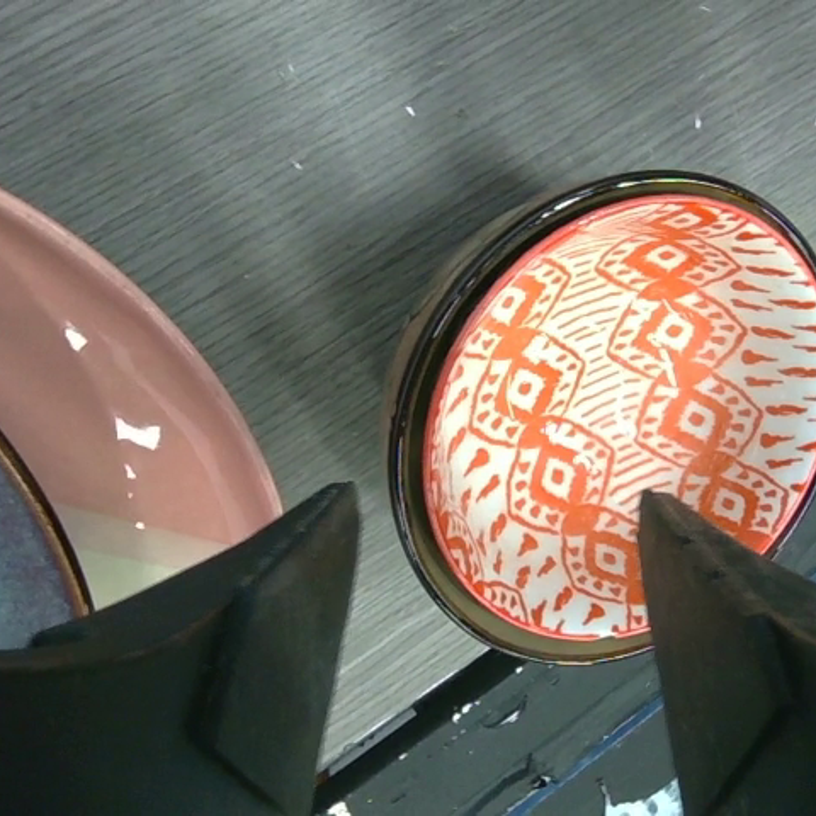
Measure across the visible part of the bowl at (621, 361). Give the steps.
Real span ≈ 12.4 cm
Edges: (410, 556), (811, 254)
Span in pixels = sqrt((811 - 410)^2 + (556 - 254)^2) = 502 px
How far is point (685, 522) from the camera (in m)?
0.116
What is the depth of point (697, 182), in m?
0.166
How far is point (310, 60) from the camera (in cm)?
18.9
